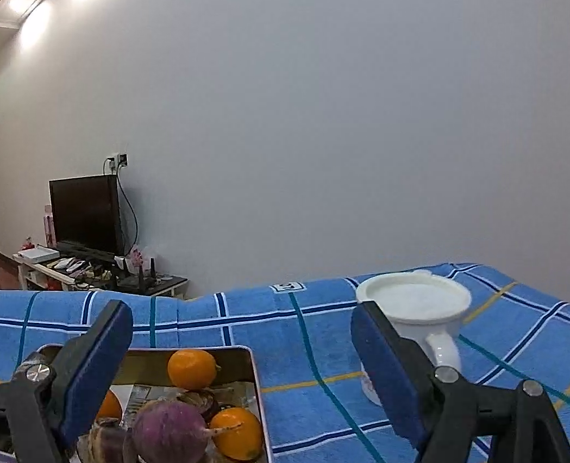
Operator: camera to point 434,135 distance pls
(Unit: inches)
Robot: 41.5
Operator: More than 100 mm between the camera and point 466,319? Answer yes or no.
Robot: Yes.
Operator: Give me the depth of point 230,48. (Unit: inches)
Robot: 52.3
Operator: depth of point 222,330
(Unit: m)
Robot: 0.326
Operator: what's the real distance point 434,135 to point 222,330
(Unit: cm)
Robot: 103.2
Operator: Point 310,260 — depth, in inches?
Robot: 53.0
